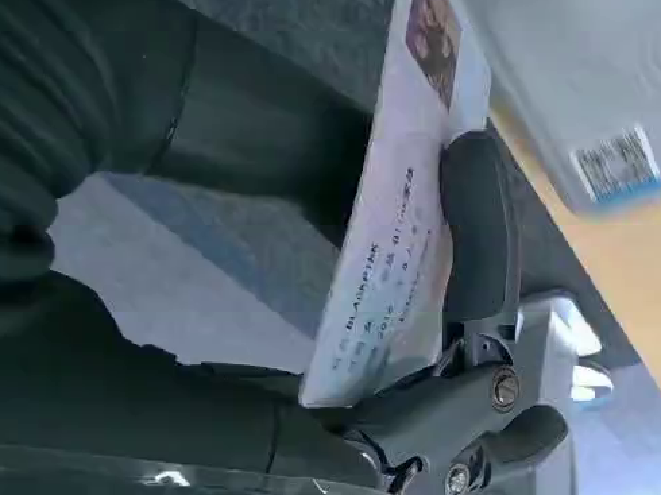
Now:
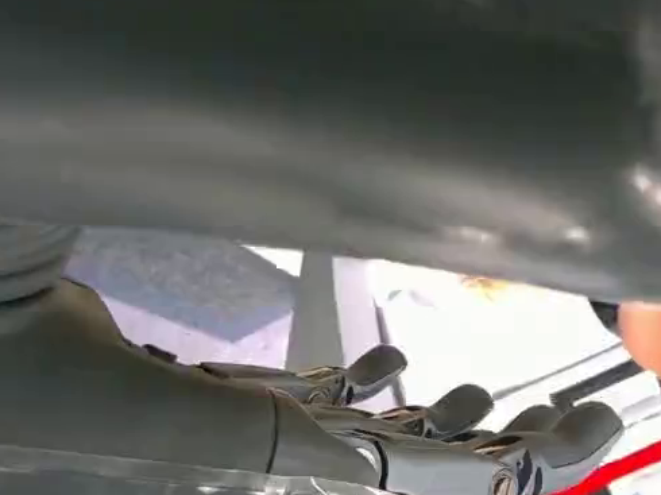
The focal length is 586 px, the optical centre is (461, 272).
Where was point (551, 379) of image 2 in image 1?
out of view
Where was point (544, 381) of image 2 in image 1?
out of view
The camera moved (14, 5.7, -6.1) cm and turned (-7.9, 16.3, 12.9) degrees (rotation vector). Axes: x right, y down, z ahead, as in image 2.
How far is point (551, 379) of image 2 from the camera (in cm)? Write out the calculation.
Match in image 1: out of view, so can't triangulate
Depth ≈ 334.1 cm
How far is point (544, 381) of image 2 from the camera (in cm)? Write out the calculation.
Match in image 1: out of view, so can't triangulate
Depth ≈ 334.5 cm
